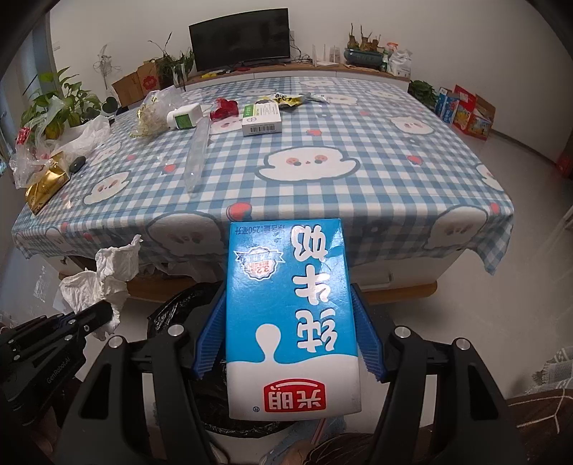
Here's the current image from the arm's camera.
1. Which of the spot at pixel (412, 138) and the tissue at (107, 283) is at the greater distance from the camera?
The spot at pixel (412, 138) lies farther out.
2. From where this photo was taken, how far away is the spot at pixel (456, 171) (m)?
Roughly 0.259 m.
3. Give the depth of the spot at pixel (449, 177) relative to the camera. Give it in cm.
That's 24.9 cm.
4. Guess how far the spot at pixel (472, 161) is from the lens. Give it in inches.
I'd estimate 11.1 in.
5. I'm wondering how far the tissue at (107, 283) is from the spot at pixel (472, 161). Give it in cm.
Roughly 52.0 cm.
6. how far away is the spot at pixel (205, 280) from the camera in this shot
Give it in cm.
About 41.4 cm from the camera.
